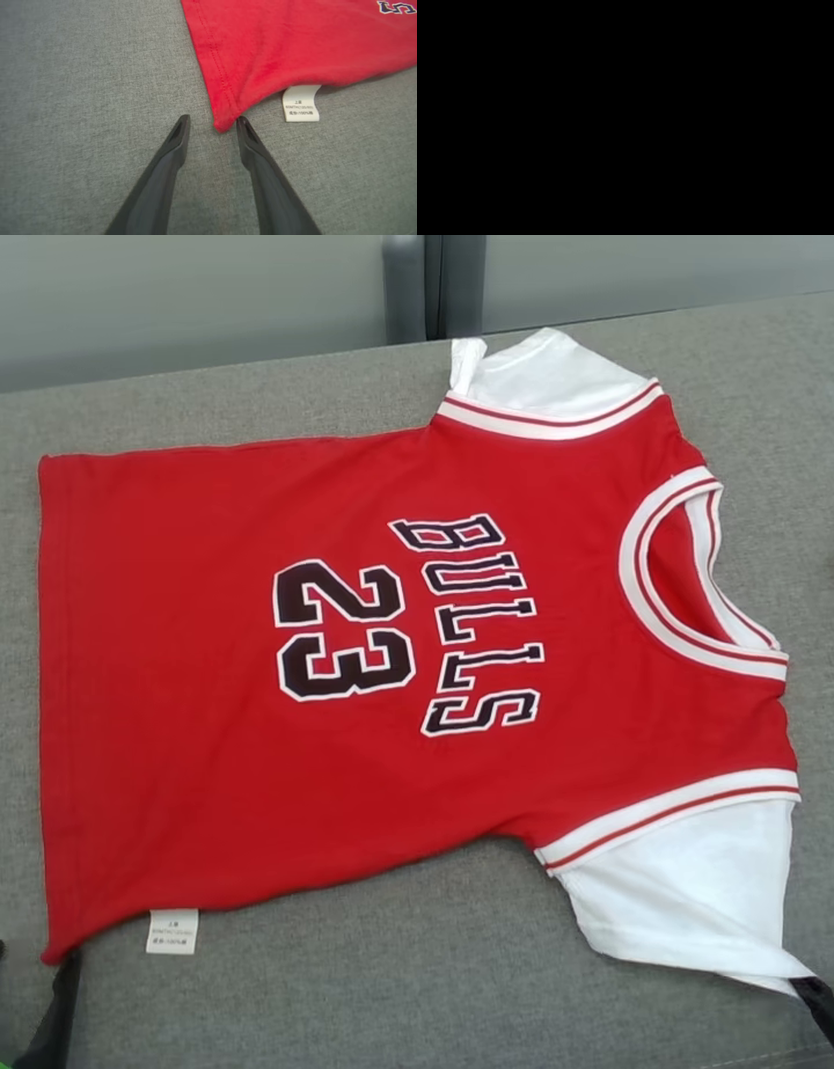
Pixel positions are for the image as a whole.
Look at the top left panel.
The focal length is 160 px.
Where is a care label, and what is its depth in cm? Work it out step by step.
Position in the image: (300, 104)
Edges: (282, 104), (315, 103)
Size in the image = sqrt((315 - 282)^2 + (104 - 103)^2) = 33 px
Actual size ≈ 2.5 cm
Depth = focal length * actual size / size in the image = 160 * 2.5 / 33 = 12.1 cm
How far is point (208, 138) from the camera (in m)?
0.102
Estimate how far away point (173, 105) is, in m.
0.108
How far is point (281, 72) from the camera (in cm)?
12.2
